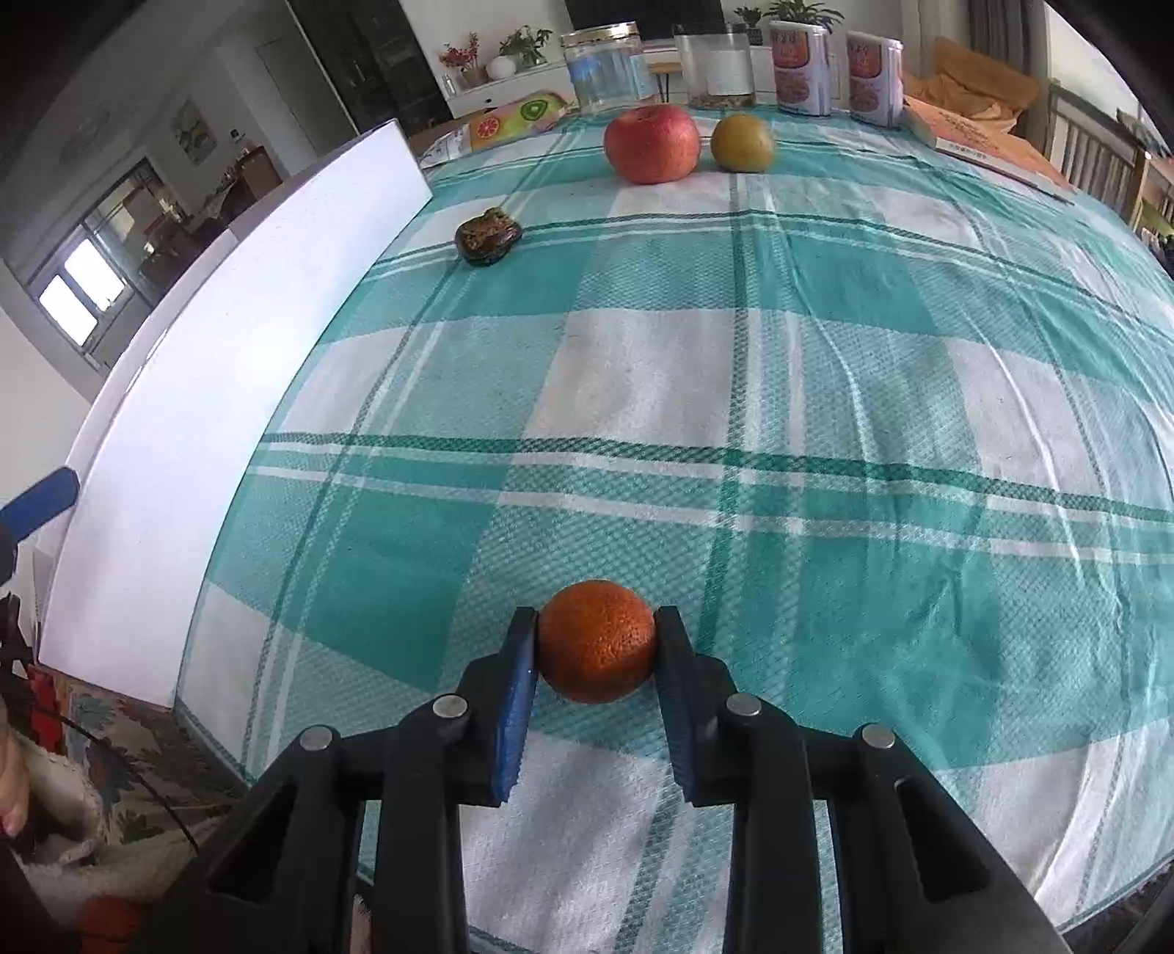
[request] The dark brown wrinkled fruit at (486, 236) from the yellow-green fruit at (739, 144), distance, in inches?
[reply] roughly 7.4 inches
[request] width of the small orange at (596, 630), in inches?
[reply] roughly 1.1 inches
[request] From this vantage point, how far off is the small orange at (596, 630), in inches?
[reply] roughly 4.0 inches
